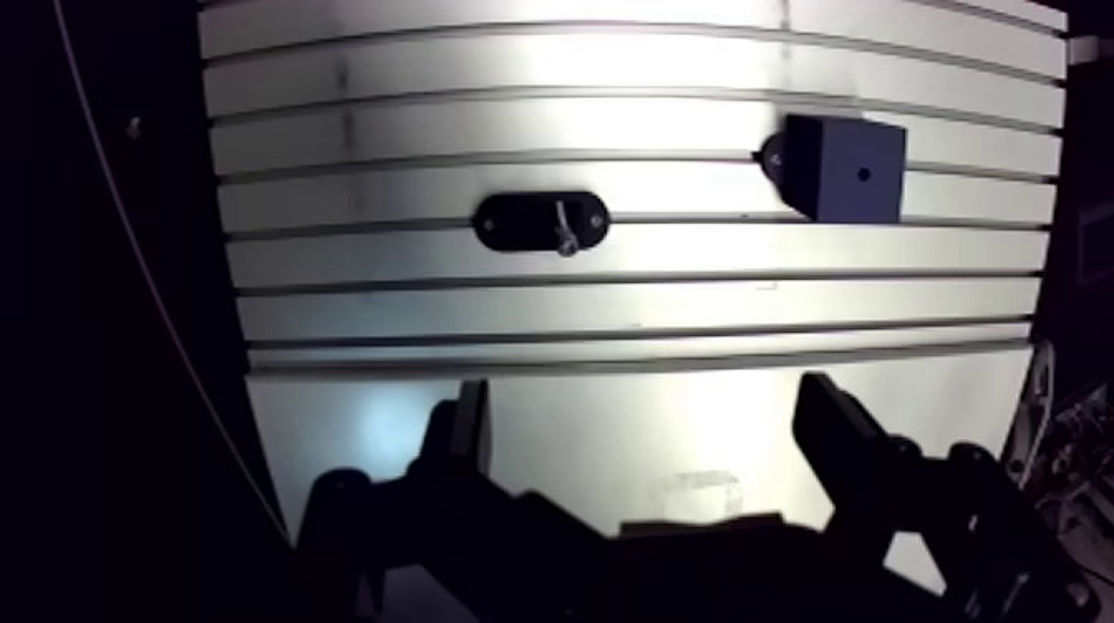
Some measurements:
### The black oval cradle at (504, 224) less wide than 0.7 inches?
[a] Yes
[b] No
b

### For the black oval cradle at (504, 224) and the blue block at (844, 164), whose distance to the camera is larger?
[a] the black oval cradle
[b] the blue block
a

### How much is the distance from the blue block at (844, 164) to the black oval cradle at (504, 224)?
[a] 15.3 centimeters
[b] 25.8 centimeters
b

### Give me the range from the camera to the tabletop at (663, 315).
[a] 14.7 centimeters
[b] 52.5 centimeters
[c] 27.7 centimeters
b

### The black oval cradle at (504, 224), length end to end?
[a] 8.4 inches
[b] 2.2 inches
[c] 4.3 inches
c

